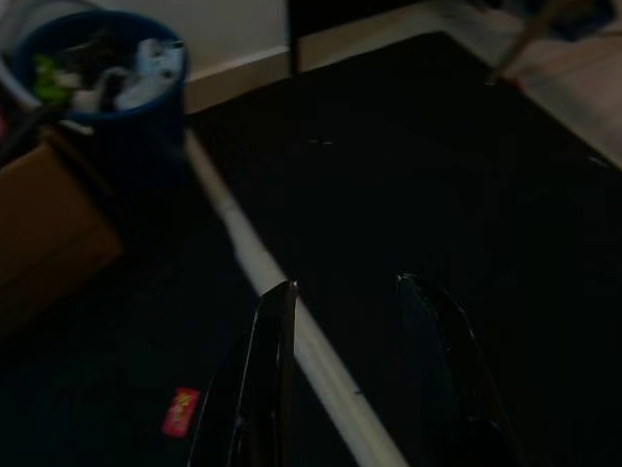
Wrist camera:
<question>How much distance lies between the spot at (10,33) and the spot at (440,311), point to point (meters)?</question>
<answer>My estimate is 0.981 m.</answer>
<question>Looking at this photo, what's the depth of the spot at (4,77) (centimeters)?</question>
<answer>Approximately 70.1 cm.</answer>
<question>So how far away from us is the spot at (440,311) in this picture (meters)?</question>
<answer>Estimated at 0.084 m.</answer>
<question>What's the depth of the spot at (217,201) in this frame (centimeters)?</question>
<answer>The depth is 101.5 cm.</answer>
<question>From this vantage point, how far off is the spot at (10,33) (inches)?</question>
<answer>Approximately 30.9 in.</answer>
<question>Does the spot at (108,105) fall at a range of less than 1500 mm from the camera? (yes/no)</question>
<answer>yes</answer>
